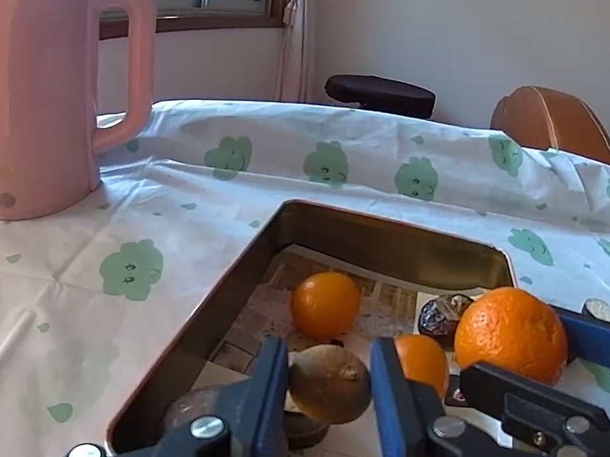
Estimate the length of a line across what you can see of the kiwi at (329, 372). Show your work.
True size ≈ 2.5 cm
Edges: (329, 344), (329, 424)
Size in pixels = 424 - 344 = 80 px
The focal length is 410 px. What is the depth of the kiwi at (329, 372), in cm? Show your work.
Depth = focal length · true size / size in pixels = 410 · 2.5 / 80 = 12.8 cm
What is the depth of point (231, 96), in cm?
184.8
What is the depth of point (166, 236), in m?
0.28
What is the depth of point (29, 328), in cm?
18.5
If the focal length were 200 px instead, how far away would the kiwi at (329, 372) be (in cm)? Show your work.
Depth = focal length · true size / size in pixels = 200 · 2.5 / 80 = 6.2 cm
